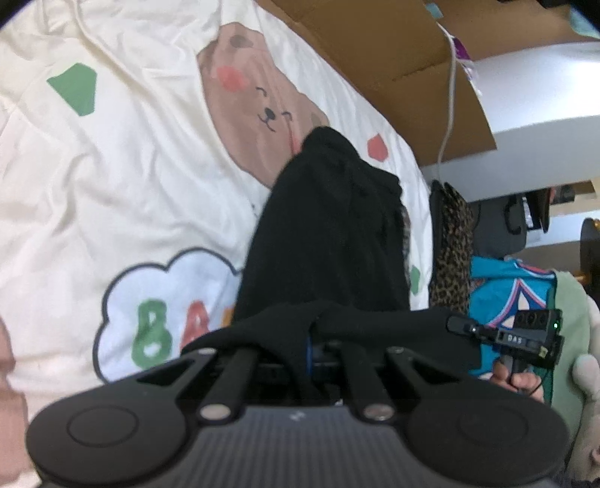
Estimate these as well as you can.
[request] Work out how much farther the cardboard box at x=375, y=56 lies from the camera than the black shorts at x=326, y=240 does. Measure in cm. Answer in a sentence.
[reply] Relative to the black shorts at x=326, y=240, the cardboard box at x=375, y=56 is further back by 11.8cm.
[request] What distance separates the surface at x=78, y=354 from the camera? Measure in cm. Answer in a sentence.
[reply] Measured from the camera, the surface at x=78, y=354 is 12.8cm away.
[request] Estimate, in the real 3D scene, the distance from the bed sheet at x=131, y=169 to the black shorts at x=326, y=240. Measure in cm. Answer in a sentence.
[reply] Going straight from the bed sheet at x=131, y=169 to the black shorts at x=326, y=240 covers 19.6cm.
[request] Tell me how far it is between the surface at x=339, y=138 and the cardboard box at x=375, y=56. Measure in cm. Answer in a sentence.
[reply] From the surface at x=339, y=138 to the cardboard box at x=375, y=56 it is 29.5cm.
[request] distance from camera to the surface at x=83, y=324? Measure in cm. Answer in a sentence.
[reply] The z-distance from the camera to the surface at x=83, y=324 is 13.5cm.
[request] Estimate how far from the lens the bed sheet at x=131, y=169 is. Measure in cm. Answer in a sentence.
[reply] The distance from the camera to the bed sheet at x=131, y=169 is 16.2cm.
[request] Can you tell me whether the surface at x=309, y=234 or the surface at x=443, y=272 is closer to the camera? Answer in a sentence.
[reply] Between the surface at x=309, y=234 and the surface at x=443, y=272, the one more in the foreground is the surface at x=309, y=234.
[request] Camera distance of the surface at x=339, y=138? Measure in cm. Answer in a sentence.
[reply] The distance between the lens and the surface at x=339, y=138 is 28.5cm.
